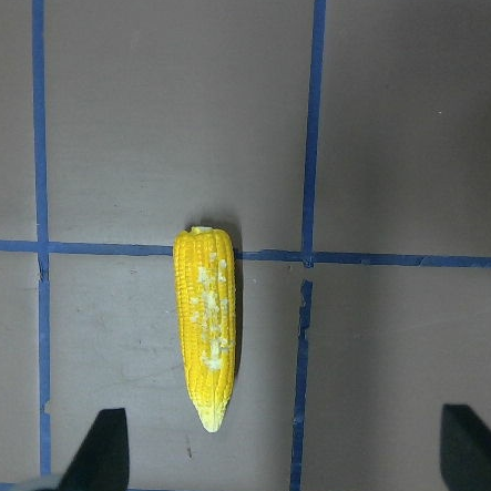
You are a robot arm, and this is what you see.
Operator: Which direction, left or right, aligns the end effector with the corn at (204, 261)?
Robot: Left
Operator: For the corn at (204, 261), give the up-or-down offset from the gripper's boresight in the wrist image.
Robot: Up 0.007 m
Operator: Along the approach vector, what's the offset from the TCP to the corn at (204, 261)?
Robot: 0.256 m
